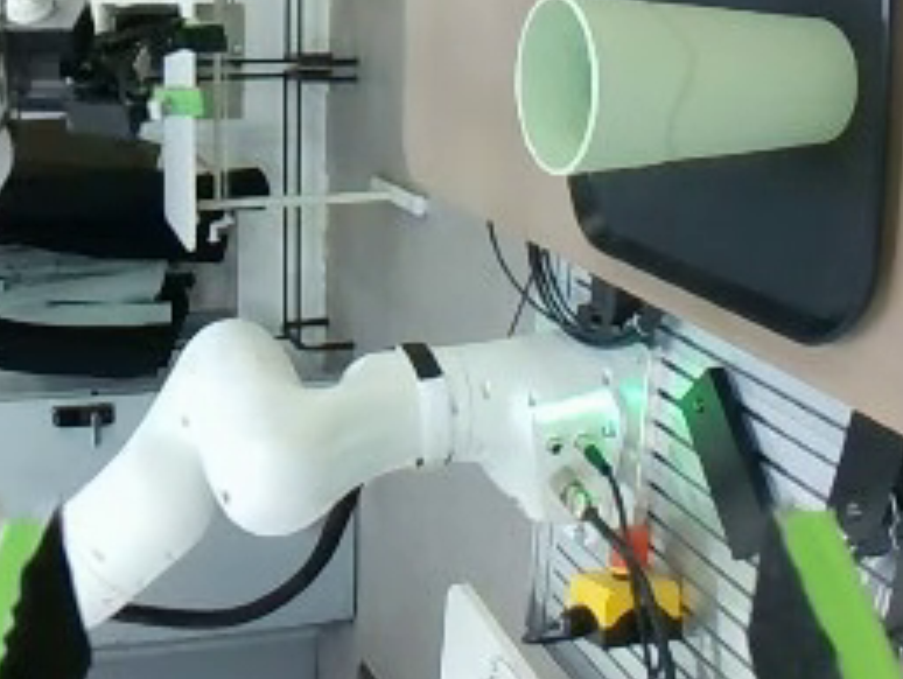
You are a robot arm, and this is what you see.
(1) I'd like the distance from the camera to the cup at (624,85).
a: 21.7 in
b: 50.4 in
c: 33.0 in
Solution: a
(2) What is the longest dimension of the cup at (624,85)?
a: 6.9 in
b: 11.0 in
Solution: a
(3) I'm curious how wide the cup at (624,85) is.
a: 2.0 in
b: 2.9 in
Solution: b
